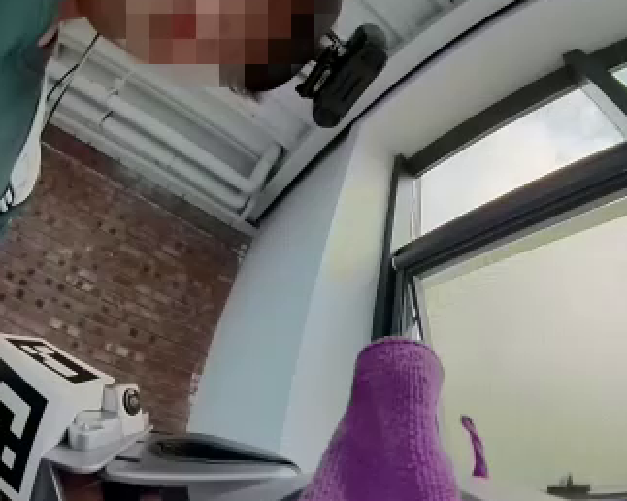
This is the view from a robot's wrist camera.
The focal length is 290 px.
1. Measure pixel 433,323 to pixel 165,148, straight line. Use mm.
1593
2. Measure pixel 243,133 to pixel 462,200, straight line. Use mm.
1324
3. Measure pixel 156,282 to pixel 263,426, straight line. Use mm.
1162
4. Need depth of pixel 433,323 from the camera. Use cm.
87.2
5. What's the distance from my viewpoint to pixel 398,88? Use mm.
1179
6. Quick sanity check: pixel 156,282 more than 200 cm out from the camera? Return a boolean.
false
